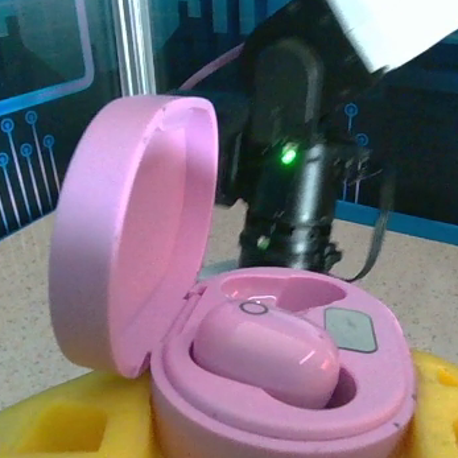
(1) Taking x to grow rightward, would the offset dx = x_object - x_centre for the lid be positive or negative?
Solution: Negative
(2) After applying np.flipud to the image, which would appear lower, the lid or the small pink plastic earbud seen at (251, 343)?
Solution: The lid
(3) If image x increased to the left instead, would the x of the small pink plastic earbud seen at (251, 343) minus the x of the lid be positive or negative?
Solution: Negative
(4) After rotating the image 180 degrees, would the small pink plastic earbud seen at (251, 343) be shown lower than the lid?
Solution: No
